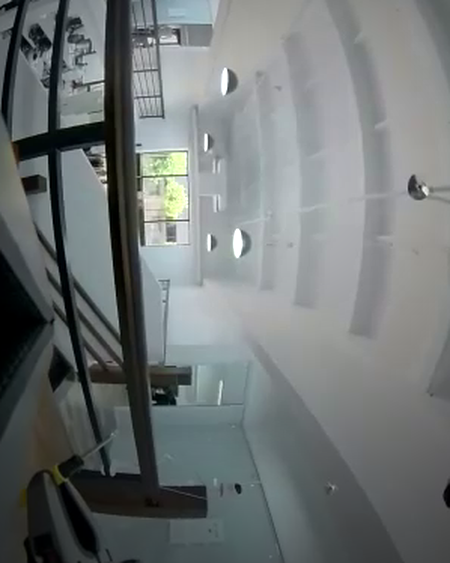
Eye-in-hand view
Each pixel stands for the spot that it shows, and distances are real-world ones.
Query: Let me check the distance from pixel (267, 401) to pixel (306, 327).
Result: 4.9 ft.
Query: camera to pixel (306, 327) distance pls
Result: 11.8 ft.
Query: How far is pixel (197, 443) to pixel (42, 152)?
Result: 14.1 ft.
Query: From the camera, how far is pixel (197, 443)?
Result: 11.0 ft.
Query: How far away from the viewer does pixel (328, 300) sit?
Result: 13.6 ft.
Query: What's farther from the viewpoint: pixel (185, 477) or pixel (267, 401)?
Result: Pixel (267, 401).
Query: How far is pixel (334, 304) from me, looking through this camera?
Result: 13.0 ft.
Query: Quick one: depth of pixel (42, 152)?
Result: 1.7 ft.
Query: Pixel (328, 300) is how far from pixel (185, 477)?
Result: 12.6 ft.
